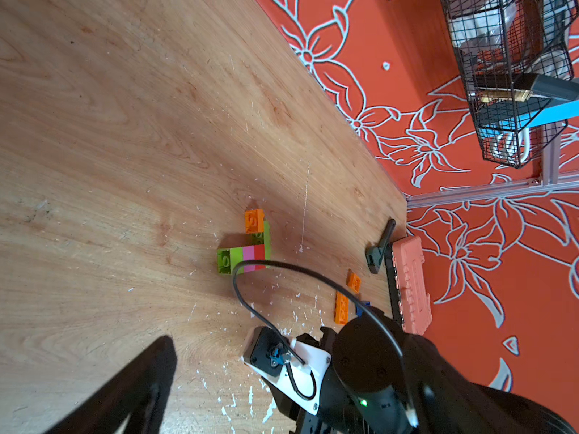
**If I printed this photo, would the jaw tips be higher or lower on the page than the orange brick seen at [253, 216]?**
lower

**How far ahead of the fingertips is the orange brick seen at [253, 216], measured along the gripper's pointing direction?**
25.7 cm

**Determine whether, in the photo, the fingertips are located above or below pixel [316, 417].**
above

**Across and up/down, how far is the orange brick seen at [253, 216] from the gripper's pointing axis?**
left by 5.0 cm; down by 8.3 cm

